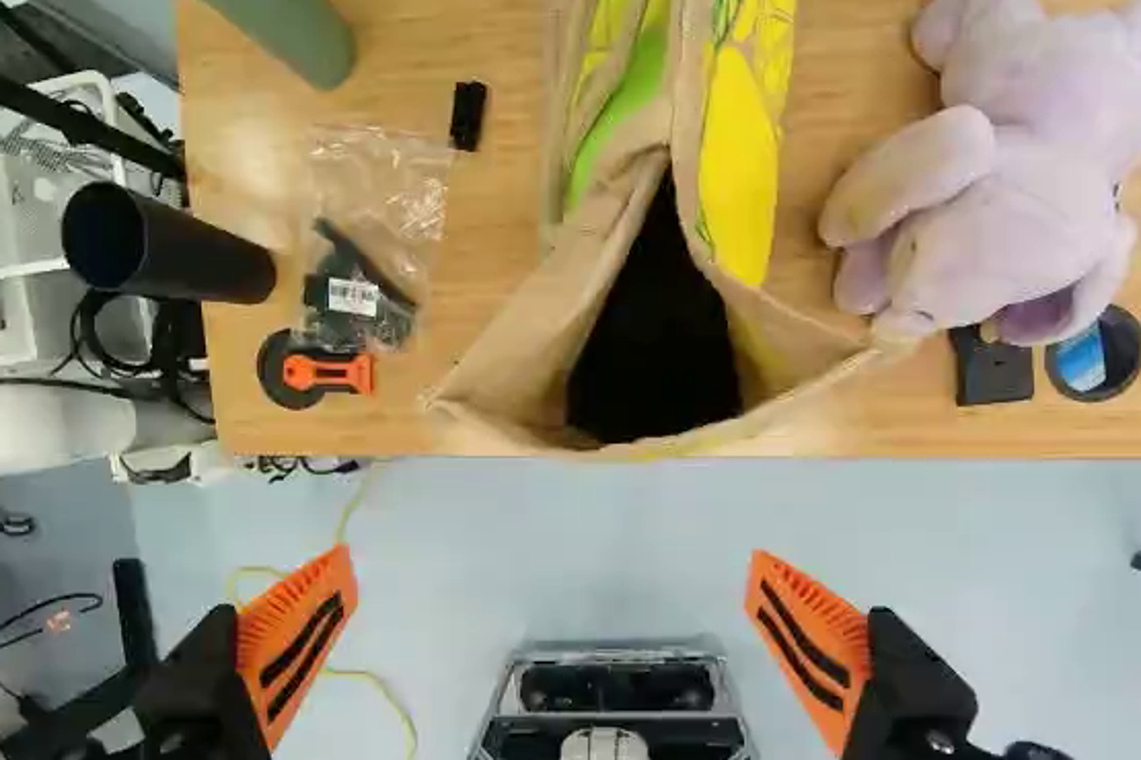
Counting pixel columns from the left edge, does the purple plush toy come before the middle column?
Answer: No
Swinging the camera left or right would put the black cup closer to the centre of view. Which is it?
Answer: Left
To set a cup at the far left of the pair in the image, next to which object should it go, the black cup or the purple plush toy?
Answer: The black cup
